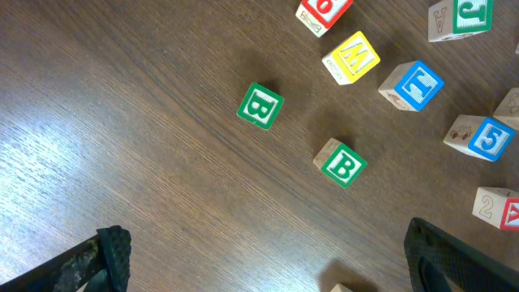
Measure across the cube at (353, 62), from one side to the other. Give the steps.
Physical size: about 3.0 cm
Edge pixels: (340, 45), (362, 75)
Size in pixels = sqrt((362 - 340)^2 + (75 - 45)^2) = 37 px
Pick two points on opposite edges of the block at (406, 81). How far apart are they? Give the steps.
Physical size: about 3.9 cm
Edge pixels: (393, 70), (428, 101)
Size in pixels = sqrt((428 - 393)^2 + (101 - 70)^2) = 47 px
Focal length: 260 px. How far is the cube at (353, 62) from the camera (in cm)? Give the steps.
Distance = focal length * physical size / size in pixels = 260 * 3.0 / 37 = 21.1 cm
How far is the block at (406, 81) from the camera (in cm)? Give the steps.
Distance = focal length * physical size / size in pixels = 260 * 3.9 / 47 = 21.6 cm
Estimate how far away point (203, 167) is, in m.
0.256
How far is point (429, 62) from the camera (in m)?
0.238
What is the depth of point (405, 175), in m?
0.257
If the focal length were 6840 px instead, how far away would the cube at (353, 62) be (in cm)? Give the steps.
Distance = focal length * physical size / size in pixels = 6840 * 3.0 / 37 = 554.6 cm
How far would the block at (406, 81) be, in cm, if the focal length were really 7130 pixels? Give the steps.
Distance = focal length * physical size / size in pixels = 7130 * 3.9 / 47 = 591.6 cm
